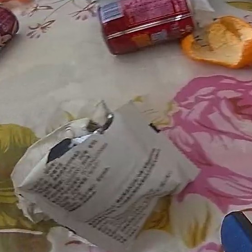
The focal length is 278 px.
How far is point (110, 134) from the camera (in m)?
0.144
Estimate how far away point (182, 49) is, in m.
0.252
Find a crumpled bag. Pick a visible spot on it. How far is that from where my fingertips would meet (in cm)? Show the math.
Where the fingertips would meet: pixel (109, 211), depth ≈ 12.9 cm
Crumpled bag: pixel (105, 175), depth ≈ 13.9 cm
Forward = object depth − fingertip depth = 13.9 − 12.9 = 1.0 cm
Right of the fingertips ≈ -0.2 cm
Down from the fingertips ≈ -1.7 cm
Total distance = √(forward² + right² + down²) = √(1.0² + (-0.2)² + (-1.7)²) = 2.0 cm
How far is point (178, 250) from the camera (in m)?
0.151
